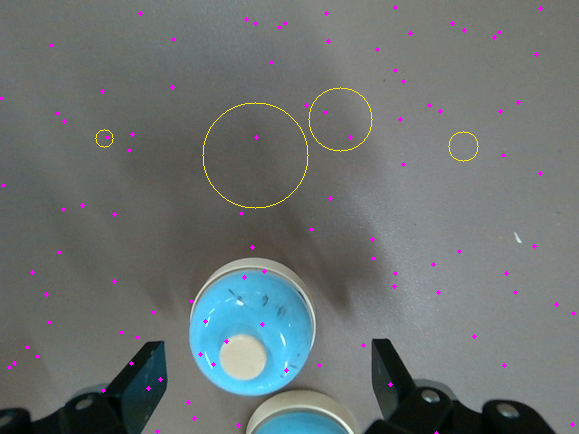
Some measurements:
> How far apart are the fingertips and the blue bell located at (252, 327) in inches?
1
